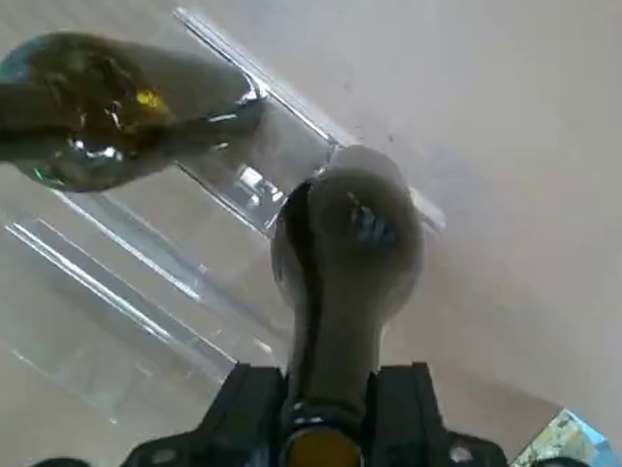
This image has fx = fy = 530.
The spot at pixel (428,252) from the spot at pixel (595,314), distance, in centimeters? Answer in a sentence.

The real-world distance between the spot at pixel (428,252) and the spot at pixel (595,314) is approximately 17.2 centimeters.

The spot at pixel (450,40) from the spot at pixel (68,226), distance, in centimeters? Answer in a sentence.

The real-world distance between the spot at pixel (450,40) and the spot at pixel (68,226) is approximately 38.1 centimeters.

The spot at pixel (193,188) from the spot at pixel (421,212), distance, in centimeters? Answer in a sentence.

The real-world distance between the spot at pixel (193,188) and the spot at pixel (421,212) is approximately 20.7 centimeters.

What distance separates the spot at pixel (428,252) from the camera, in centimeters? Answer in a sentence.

In camera coordinates, the spot at pixel (428,252) has a depth of 48.3 centimeters.

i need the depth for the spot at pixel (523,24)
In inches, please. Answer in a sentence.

The range from the camera to the spot at pixel (523,24) is 16.9 inches.

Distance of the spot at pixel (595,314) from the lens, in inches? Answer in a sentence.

The z-distance from the camera to the spot at pixel (595,314) is 18.9 inches.

